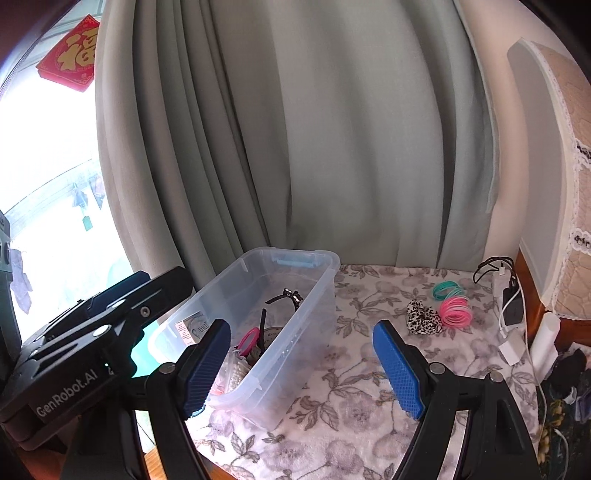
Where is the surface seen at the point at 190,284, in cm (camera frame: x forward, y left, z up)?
(11.3, 5.9, -1.3)

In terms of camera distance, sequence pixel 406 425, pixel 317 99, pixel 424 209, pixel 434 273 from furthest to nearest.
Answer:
pixel 434 273 > pixel 424 209 > pixel 317 99 > pixel 406 425

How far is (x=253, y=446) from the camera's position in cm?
25.0

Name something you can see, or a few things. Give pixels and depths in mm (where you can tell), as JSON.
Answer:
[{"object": "spotty scrunchie", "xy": [423, 316], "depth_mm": 369}, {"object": "clear box", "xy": [314, 295]}]

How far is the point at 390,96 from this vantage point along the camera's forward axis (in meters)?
0.31

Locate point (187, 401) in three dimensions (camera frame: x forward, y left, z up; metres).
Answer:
(0.061, 0.039, -0.049)

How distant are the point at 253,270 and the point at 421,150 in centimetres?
40.6

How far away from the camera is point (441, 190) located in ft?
1.20

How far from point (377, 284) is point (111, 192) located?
59.3 cm

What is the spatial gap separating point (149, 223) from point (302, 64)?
0.41 meters

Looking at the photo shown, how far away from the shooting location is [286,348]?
0.26 meters

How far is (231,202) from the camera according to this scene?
556 mm

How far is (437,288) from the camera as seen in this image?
398 millimetres

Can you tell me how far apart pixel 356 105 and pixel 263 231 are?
413 millimetres

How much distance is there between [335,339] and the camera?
1.350 feet

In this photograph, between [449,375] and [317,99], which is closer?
[449,375]

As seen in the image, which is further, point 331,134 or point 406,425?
point 331,134

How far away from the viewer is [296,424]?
0.28 metres
